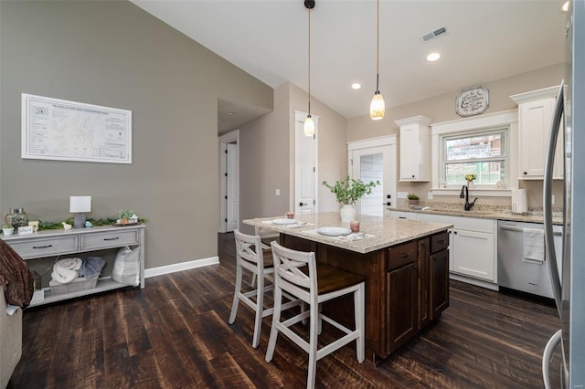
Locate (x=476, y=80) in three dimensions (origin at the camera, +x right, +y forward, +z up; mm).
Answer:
(2559, 3570, 1581)

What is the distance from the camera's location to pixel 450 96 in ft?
12.9

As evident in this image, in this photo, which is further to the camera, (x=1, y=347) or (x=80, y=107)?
(x=80, y=107)

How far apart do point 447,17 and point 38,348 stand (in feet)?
15.6

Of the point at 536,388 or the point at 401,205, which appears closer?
the point at 536,388

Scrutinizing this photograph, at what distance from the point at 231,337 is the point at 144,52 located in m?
3.69

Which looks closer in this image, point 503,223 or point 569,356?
point 569,356

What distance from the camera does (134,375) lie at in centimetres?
170

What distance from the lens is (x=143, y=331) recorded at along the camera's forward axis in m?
2.20

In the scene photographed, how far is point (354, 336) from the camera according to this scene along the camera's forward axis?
69.1 inches

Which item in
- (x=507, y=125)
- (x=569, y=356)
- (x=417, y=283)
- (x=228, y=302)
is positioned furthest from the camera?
(x=507, y=125)

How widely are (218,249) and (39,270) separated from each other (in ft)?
8.34

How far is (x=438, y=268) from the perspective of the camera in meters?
2.20

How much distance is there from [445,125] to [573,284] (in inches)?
153

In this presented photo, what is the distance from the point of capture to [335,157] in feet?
17.2

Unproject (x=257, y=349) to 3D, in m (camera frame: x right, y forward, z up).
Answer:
(-0.27, 1.96, -1.18)

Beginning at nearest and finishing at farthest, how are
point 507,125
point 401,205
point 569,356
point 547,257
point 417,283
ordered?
point 569,356 < point 547,257 < point 417,283 < point 507,125 < point 401,205

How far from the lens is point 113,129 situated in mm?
3244

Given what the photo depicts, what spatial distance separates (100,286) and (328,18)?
4.10 metres

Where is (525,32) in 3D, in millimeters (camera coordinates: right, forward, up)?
(2482, 2742, 1731)

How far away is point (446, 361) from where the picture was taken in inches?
71.6

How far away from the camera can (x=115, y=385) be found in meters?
1.61

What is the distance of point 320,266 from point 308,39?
2953mm
